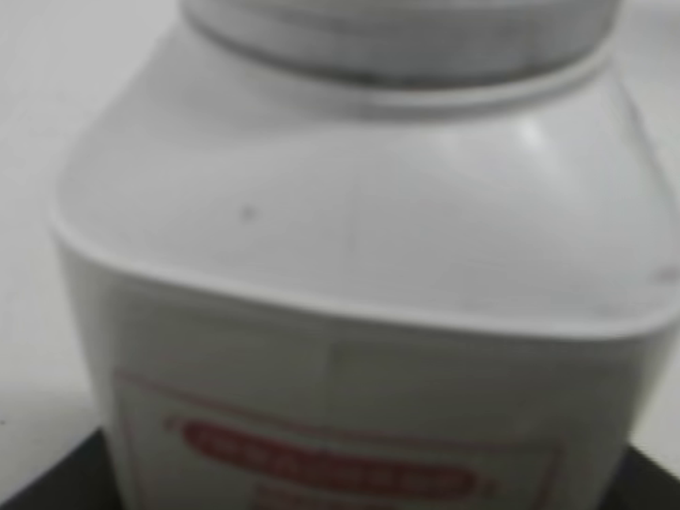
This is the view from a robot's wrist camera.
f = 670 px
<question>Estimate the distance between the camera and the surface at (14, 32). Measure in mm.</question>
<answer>232 mm</answer>
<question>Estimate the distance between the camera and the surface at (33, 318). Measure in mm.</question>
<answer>149 mm</answer>
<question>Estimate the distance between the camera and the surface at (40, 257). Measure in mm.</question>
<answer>162 mm</answer>
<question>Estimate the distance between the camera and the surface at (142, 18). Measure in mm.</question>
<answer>253 mm</answer>
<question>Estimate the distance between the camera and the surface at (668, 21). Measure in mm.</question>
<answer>301 mm</answer>
